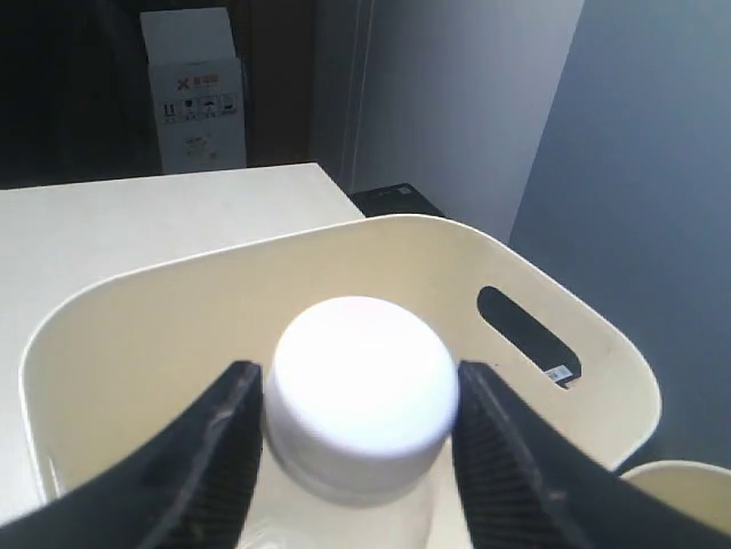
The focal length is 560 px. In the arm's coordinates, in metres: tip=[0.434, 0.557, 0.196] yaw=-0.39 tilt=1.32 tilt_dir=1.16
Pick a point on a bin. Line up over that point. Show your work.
Bin: at (118, 360)
Spot straight below the gripper: (361, 400)
Offset right in the picture ≈ -0.104 m
Offset up in the picture ≈ 0.111 m
Picture right, in the arm's axes = (cos(yaw), sin(yaw)) = (cos(-0.39), sin(-0.39)) = (0.925, -0.380)
Picture up, in the arm's axes = (-sin(yaw), cos(yaw)) = (0.380, 0.925)
Move = offset right · picture right + offset up · picture up = -0.104 · (0.925, -0.380) + 0.111 · (0.380, 0.925) = (-0.054, 0.142) m
New position = tip + move = (0.434, 0.557) + (-0.054, 0.142) = (0.380, 0.699) m
Length of the move = √((-0.054)² + 0.142²) = 0.152 m
Lined up before the move (within 0.02 m)? 0.152 ≥ 0.02, so no
